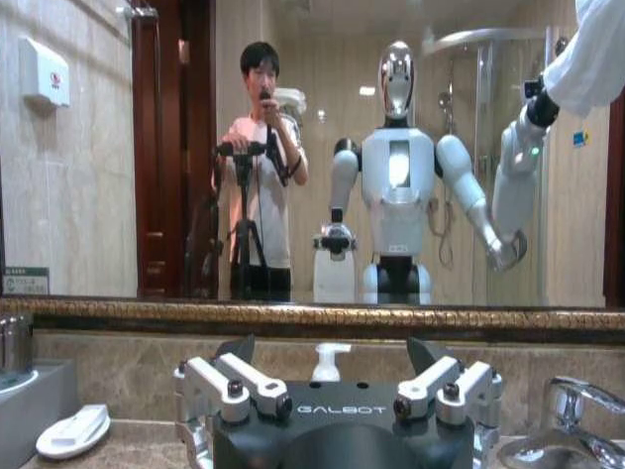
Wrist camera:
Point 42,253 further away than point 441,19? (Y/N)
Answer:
N
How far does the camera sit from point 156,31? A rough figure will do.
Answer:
171 cm
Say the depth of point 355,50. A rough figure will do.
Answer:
246 cm
